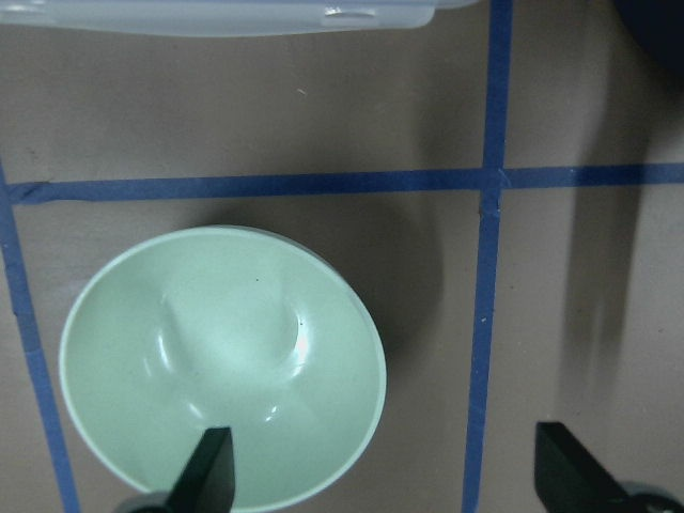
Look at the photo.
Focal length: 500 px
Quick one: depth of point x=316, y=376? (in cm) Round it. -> It's roughly 25 cm from the lens.
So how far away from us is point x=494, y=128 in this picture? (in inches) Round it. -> 9 in or so.
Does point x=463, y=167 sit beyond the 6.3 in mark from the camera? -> yes
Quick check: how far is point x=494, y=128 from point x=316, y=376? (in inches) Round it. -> That's roughly 6 in.
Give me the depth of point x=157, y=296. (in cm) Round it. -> Estimated at 24 cm.
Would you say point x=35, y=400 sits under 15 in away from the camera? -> yes
